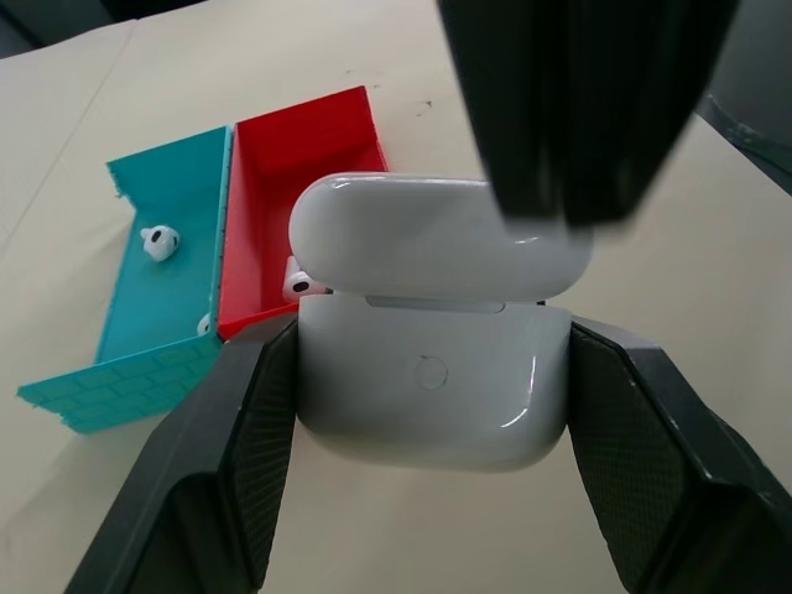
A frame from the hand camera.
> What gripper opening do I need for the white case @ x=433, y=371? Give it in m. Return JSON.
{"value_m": 0.049}
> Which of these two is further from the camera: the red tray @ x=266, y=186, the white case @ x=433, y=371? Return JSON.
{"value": "red tray"}
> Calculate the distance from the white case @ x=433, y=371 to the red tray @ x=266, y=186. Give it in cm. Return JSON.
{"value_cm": 26.7}
